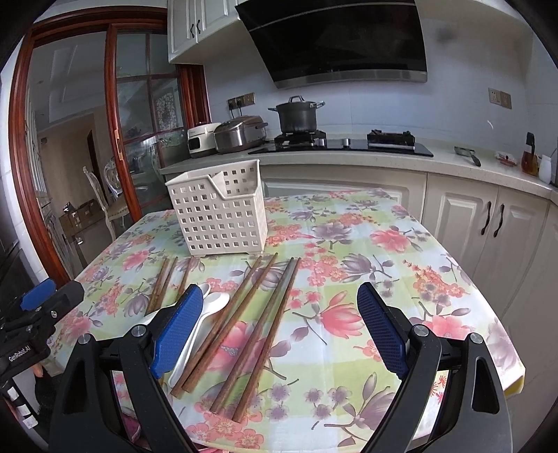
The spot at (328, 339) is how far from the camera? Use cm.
Roughly 20.6 centimeters from the viewpoint.
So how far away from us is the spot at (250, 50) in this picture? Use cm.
I'd estimate 114.7 centimeters.
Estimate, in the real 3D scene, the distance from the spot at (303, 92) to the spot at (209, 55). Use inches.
It comes to 33.7 inches.
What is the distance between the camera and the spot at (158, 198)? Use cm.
150.3 centimeters.
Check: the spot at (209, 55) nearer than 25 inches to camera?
no
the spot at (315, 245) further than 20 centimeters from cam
yes
